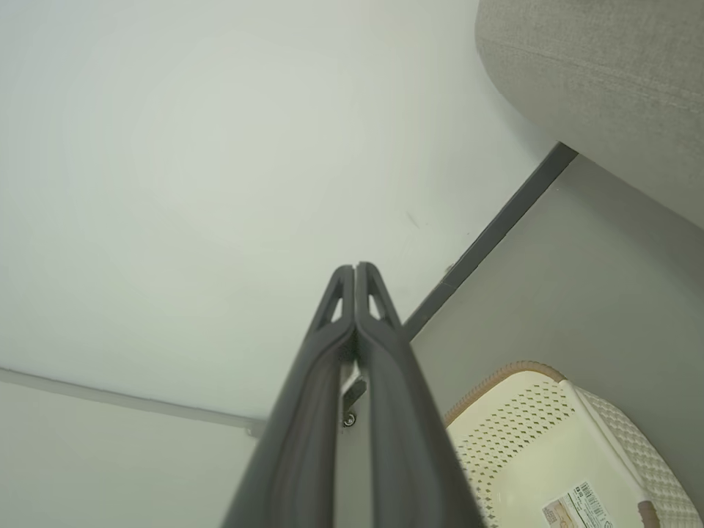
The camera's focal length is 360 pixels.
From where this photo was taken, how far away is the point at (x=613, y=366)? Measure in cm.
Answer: From the viewpoint of this photo, the point at (x=613, y=366) is 45.7 centimetres away.
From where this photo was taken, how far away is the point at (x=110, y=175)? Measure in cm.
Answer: From the viewpoint of this photo, the point at (x=110, y=175) is 52.5 centimetres away.
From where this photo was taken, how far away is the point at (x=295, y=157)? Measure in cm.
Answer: From the viewpoint of this photo, the point at (x=295, y=157) is 54.7 centimetres away.
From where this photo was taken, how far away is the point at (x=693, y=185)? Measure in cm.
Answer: From the viewpoint of this photo, the point at (x=693, y=185) is 20.5 centimetres away.
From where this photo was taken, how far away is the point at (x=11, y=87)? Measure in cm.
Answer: From the viewpoint of this photo, the point at (x=11, y=87) is 43.1 centimetres away.
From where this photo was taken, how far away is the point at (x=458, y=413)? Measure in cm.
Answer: From the viewpoint of this photo, the point at (x=458, y=413) is 47.4 centimetres away.
